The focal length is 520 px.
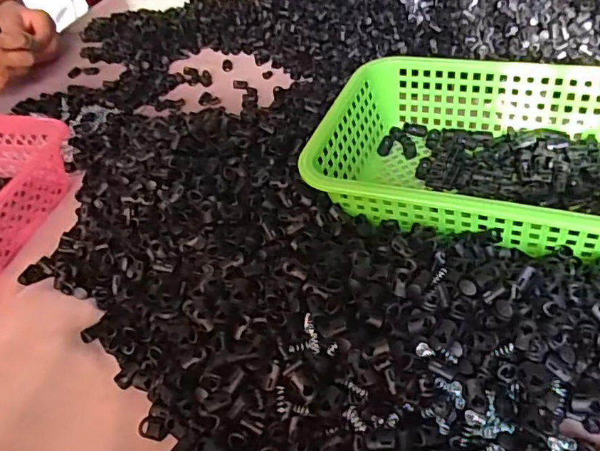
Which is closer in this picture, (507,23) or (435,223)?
(435,223)

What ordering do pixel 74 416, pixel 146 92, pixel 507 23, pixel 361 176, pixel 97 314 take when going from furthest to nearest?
pixel 146 92 > pixel 507 23 > pixel 361 176 > pixel 97 314 > pixel 74 416

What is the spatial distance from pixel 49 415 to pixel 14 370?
0.049 metres

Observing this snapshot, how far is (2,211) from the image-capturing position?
491 mm

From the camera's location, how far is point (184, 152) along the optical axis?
0.535 metres

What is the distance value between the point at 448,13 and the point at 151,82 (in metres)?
0.418

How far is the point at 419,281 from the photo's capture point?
358mm

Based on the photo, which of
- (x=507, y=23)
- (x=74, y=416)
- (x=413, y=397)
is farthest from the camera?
(x=507, y=23)

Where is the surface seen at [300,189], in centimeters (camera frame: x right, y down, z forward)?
(0.0, -3.4, 48.3)

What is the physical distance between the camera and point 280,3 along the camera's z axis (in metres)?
0.810

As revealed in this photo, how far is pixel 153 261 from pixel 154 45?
494 millimetres

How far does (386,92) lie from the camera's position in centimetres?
56.8

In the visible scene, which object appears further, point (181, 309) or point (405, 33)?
point (405, 33)

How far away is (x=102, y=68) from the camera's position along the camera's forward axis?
2.682ft

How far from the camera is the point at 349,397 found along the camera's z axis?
34.3 cm

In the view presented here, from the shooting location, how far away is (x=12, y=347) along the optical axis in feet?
1.401

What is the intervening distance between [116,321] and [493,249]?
315 millimetres

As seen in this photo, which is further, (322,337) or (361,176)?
(361,176)

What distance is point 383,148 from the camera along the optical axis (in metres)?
0.565

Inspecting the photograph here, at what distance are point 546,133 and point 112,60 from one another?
2.137 feet

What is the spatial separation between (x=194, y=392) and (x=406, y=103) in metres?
0.377

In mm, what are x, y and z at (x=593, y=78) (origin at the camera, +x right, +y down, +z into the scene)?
(281, -141, 479)

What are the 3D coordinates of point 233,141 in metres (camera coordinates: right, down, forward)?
(-0.069, -0.088, 0.544)
